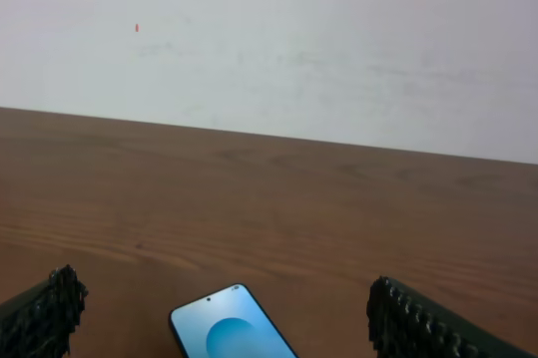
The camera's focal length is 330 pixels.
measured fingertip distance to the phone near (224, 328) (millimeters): 184
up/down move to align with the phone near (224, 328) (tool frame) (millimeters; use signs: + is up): -148
